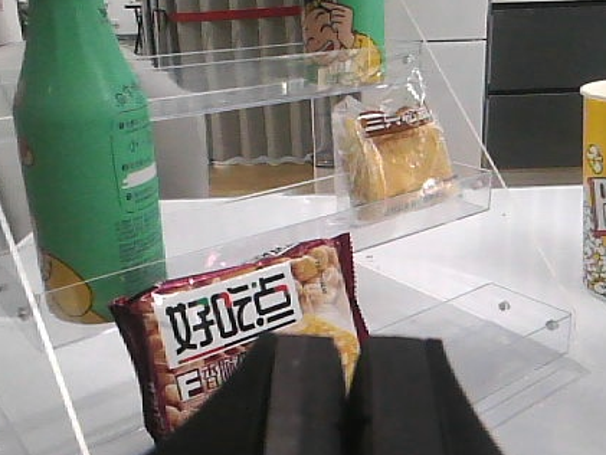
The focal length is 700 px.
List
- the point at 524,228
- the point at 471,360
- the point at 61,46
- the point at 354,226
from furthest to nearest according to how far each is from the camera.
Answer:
1. the point at 524,228
2. the point at 471,360
3. the point at 354,226
4. the point at 61,46

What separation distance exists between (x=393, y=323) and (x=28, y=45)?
1.164ft

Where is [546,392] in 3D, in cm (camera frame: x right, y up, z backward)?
(16.7, -11.3, -47.6)

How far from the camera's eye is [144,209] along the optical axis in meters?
0.38

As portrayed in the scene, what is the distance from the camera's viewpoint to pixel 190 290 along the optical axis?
360mm

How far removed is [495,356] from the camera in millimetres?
525

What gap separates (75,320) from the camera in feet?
1.25

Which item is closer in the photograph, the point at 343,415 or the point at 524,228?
the point at 343,415

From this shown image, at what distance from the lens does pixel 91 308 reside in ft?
1.24

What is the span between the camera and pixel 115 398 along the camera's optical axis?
50.5cm

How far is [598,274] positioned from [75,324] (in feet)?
1.43

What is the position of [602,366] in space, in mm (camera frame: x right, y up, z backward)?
(218, -101, -503)

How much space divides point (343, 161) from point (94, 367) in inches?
9.60

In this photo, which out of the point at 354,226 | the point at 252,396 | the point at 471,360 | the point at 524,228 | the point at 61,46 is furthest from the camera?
the point at 524,228

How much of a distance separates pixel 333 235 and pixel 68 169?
0.17 meters

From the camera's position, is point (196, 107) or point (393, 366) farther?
point (196, 107)

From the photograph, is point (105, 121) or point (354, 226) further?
point (354, 226)

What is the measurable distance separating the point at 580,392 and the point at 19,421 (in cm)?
37.7

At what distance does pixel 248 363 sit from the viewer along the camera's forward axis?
10.5 centimetres

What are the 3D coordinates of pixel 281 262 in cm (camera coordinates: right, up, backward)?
(-1.2, -2.0, -39.2)

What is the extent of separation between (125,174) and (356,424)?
11.65 inches

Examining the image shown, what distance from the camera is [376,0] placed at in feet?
1.74

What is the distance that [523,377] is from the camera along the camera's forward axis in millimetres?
495
